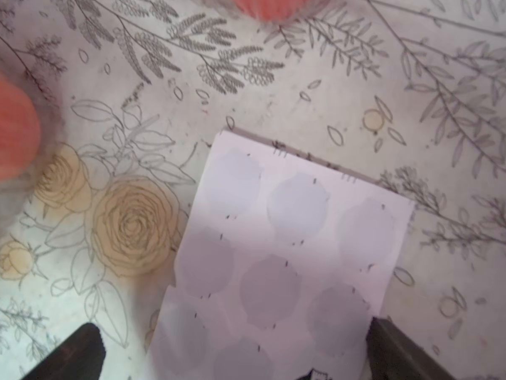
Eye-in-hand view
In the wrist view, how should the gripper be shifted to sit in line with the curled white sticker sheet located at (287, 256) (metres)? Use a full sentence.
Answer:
The lateral and vertical move bringing the gripper in line with the curled white sticker sheet located at (287, 256) is 0.019 m right and 0.016 m up.
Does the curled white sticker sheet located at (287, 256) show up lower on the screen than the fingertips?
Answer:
No.
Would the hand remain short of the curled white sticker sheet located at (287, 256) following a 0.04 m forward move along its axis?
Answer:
No
